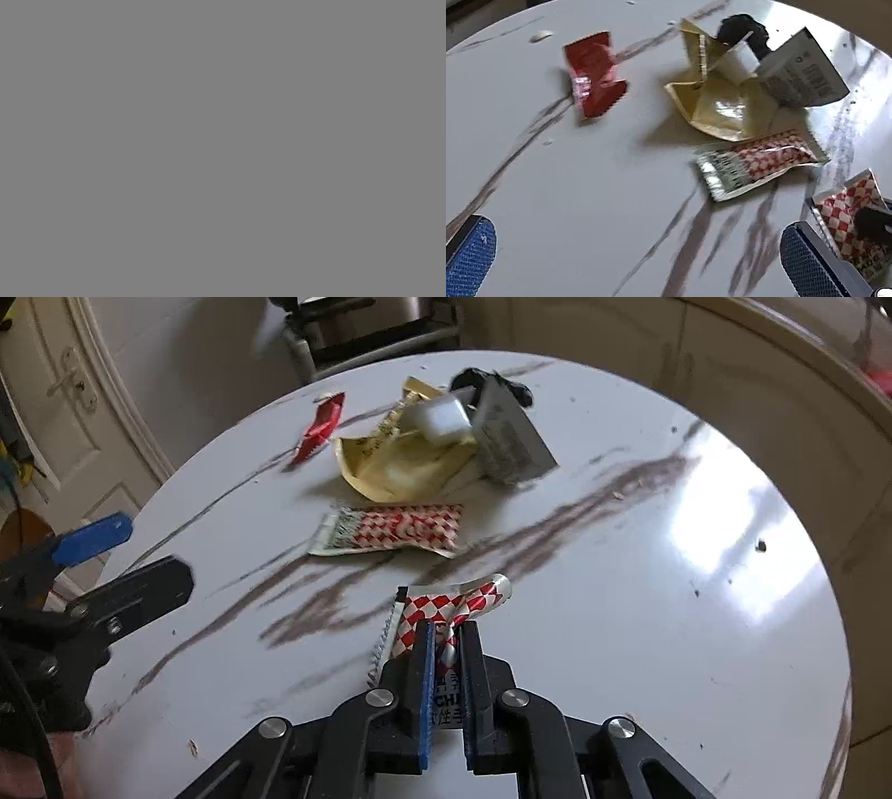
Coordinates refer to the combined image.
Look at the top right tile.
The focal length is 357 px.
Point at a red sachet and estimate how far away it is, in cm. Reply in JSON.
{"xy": [594, 82], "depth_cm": 25.9}
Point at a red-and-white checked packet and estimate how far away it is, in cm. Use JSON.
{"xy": [756, 167], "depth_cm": 21.6}
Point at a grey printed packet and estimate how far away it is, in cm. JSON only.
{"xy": [805, 74], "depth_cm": 23.6}
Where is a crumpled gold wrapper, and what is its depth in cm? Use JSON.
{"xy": [717, 99], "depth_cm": 25.7}
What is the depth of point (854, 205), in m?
0.174
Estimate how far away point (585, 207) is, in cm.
19.7
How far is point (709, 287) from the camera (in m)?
0.166
